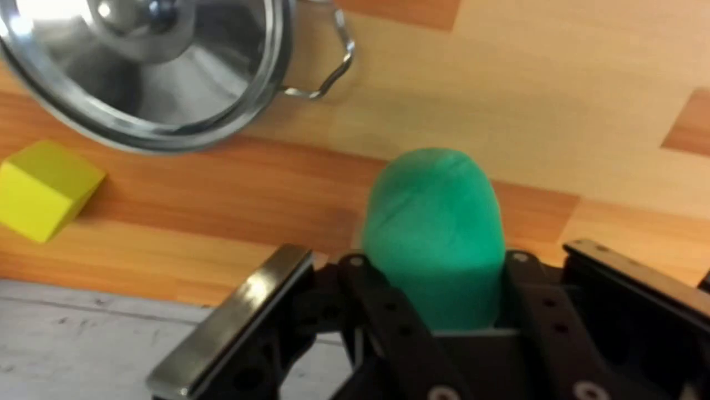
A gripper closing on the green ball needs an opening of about 0.04 m.
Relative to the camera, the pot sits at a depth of 0.16 m.
